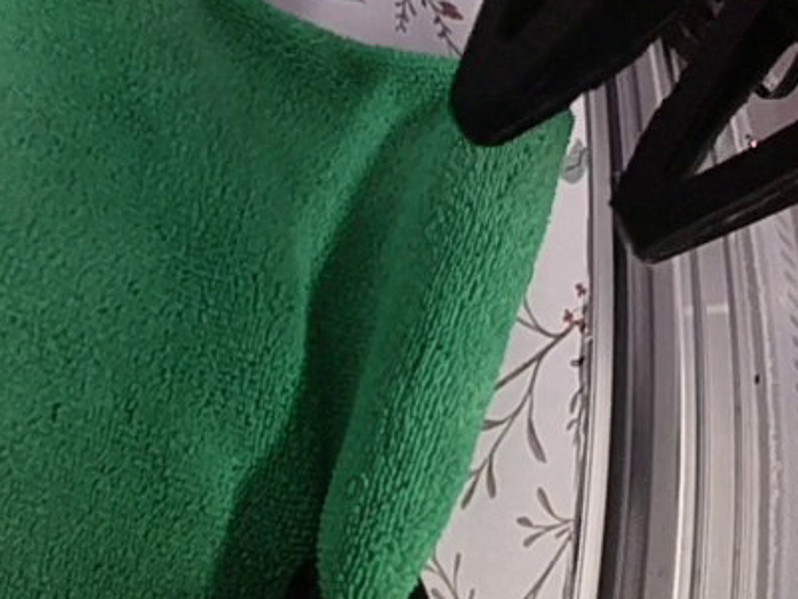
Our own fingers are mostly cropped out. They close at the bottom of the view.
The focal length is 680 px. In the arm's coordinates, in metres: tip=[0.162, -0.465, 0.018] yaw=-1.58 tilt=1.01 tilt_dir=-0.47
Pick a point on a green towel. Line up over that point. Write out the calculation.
Green towel: at (128, 273)
Going straight down, the gripper lands at: (341, 590)
Gap right in the picture ≈ -0.038 m
Gap up in the picture ≈ 0.044 m
Picture right, in the arm's axes = (cos(yaw), sin(yaw)) = (cos(-1.58), sin(-1.58)) = (-0.009, -1.000)
Picture up, in the arm's axes = (-sin(yaw), cos(yaw)) = (1.000, -0.009)
Move = gap right · picture right + gap up · picture up = -0.038 · (-0.009, -1.000) + 0.044 · (1.000, -0.009) = (0.044, 0.038) m
Target = tip + move = (0.162, -0.465) + (0.044, 0.038) = (0.206, -0.427) m
Distance to move = √(0.044² + 0.038²) = 0.058 m
Already lined up (within 0.02 m)? 0.058 ≥ 0.02, so no
